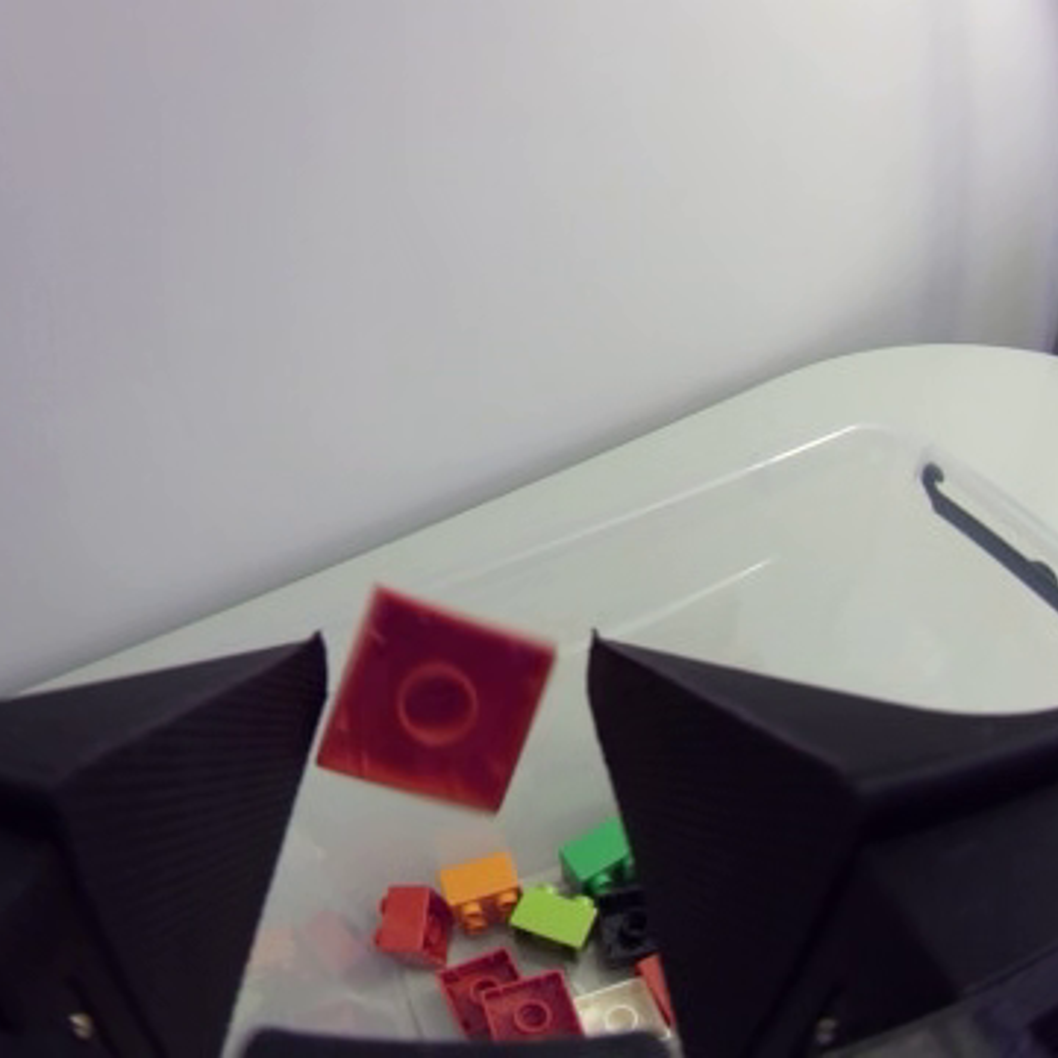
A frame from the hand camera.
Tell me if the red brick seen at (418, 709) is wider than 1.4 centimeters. yes
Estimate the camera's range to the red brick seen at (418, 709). 9.9 centimeters
